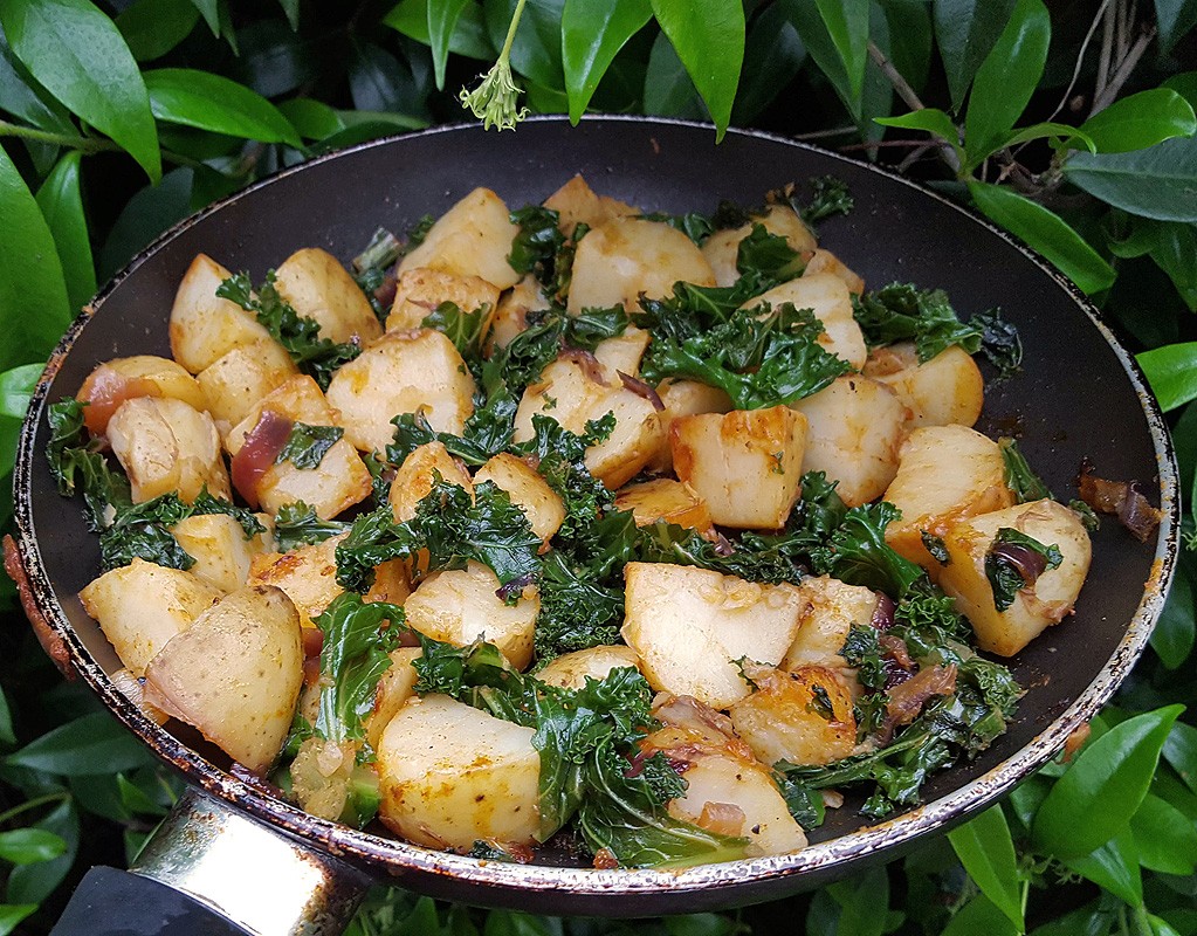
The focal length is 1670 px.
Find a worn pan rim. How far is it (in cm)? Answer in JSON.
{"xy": [617, 878], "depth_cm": 36.2}
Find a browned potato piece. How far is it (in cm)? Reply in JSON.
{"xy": [235, 675], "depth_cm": 39.5}
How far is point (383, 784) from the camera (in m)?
0.391
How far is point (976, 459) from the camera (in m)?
0.458
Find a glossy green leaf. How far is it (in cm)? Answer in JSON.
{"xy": [1102, 786], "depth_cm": 46.6}
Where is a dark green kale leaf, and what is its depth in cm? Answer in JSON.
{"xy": [289, 327], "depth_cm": 49.9}
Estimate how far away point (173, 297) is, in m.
0.499
